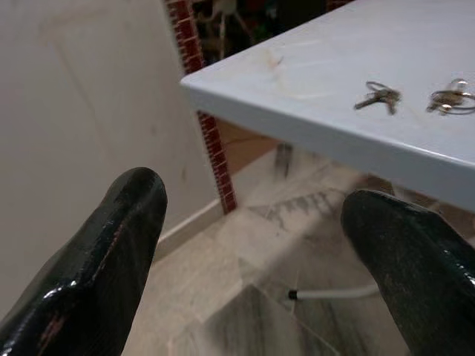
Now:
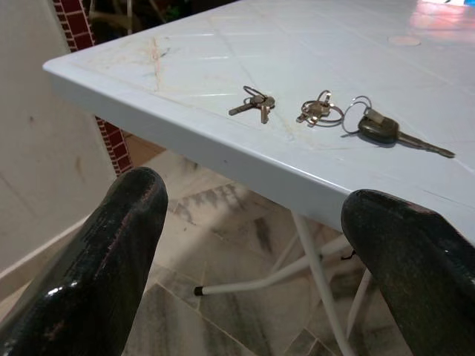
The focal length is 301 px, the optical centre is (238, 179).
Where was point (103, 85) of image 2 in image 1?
[233, 91]
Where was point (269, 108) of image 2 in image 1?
[394, 101]
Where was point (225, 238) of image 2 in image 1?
[318, 245]
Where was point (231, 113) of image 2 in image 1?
[356, 107]
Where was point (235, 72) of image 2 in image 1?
[351, 72]
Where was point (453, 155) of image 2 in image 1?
out of view
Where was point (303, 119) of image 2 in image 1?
[433, 108]
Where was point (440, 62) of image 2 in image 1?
out of view
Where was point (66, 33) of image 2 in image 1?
[183, 56]
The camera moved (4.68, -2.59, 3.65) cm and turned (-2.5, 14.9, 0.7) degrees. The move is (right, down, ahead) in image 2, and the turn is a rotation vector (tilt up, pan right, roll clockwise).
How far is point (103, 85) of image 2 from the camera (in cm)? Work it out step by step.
In image 1: (233, 91)
Lens distortion: small
Without the rotation = (233, 91) rotated by (2.5, -14.9, -0.7) degrees = (151, 73)
Shift in x = 151 − 103 = 48 px
Pixels from centre = 151 − 238 = -87 px
Depth = (focal length × move right − pixels from centre × move ahead) ÷ shift = (301 × 4.68 − (-87) × 3.65) ÷ 48 = (1408.68 − (-317.55)) ÷ 48 = 1726.23 ÷ 48 = 36.0 cm
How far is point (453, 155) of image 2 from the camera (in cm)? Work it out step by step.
In image 1: out of view, so can't triangulate
Estimated depth ≈ 24.4 cm
